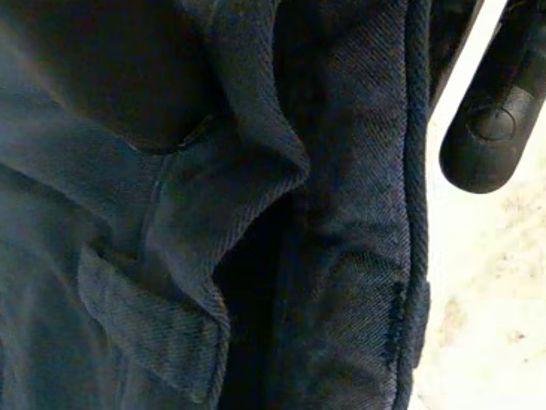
Operator: The surface at (x=542, y=236) and the surface at (x=433, y=264): distance?
Robot: 5.5 in
Operator: what is distance of the surface at (x=490, y=215) to the camera
Robot: 28.6 in
Operator: 20 in: is the surface at (x=433, y=264) farther than that from the camera?
Robot: yep
Operator: how far the surface at (x=490, y=215) from the surface at (x=516, y=212)
Robot: 1.3 in
Operator: How far are the surface at (x=534, y=166) and the surface at (x=475, y=227) from each other?
Robot: 4.1 in
Operator: Give me the depth of the surface at (x=542, y=236).
Robot: 27.0 in
Operator: So how far away from us is the surface at (x=543, y=307) in this picture?
Robot: 26.6 in
Operator: Let me know the depth of the surface at (x=475, y=227).
Robot: 28.9 in
